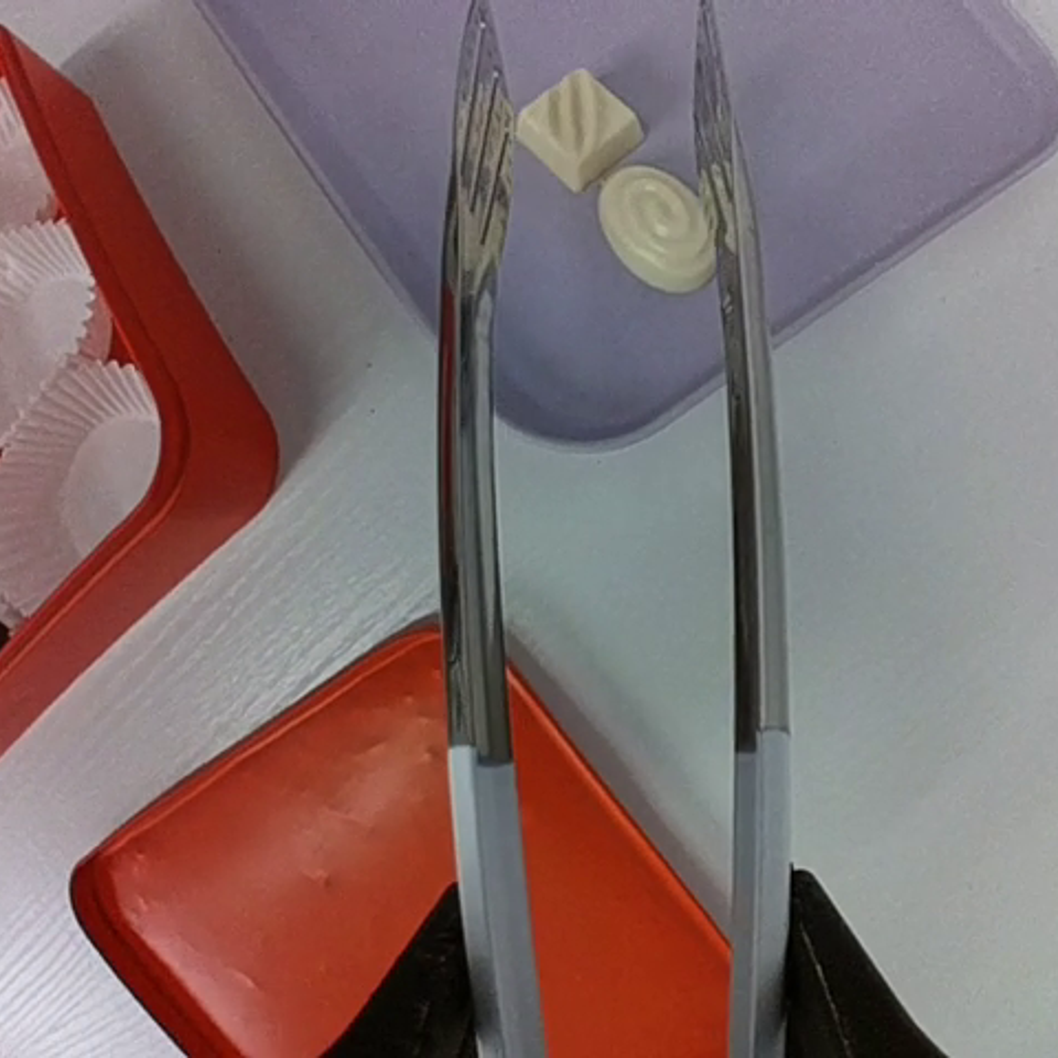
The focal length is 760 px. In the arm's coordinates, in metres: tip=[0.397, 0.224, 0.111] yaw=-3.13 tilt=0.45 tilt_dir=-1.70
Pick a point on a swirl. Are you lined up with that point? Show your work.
Swirl: pixel (660, 228)
Spot straight below the gripper: (598, 714)
Gap right in the image ~ 0.018 m
Gap up in the image ~ 0.130 m
Image right, in the arm's axes = (cos(yaw), sin(yaw)) = (cos(-3.13), sin(-3.13)) = (-1.000, -0.012)
Image up, in the arm's axes = (-sin(yaw), cos(yaw)) = (0.012, -1.000)
Move = gap right * image right + gap up * image up = 0.018 * (-1.000, -0.012) + 0.130 * (0.012, -1.000) = (-0.016, -0.130) m
Target = tip + move = (0.397, 0.224) + (-0.016, -0.130) = (0.381, 0.094) m
Length of the move = sqrt((-0.016)**2 + (-0.130)**2) = 0.131 m
Lined up (within 0.02 m)? 0.131 >= 0.02, so no
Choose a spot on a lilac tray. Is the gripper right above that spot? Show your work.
Lilac tray: pixel (867, 111)
Spot straight below the gripper: (598, 714)
Gap right in the image ~ 0.083 m
Gap up in the image ~ 0.177 m
Image right, in the arm's axes = (cos(yaw), sin(yaw)) = (cos(-3.13), sin(-3.13)) = (-1.000, -0.012)
Image up, in the arm's axes = (-sin(yaw), cos(yaw)) = (0.012, -1.000)
Move = gap right * image right + gap up * image up = 0.083 * (-1.000, -0.012) + 0.177 * (0.012, -1.000) = (-0.081, -0.178) m
Target = tip + move = (0.397, 0.224) + (-0.081, -0.178) = (0.316, 0.046) m
Length of the move = sqrt((-0.081)**2 + (-0.178)**2) = 0.196 m
Lined up (within 0.02 m)? 0.196 >= 0.02, so no
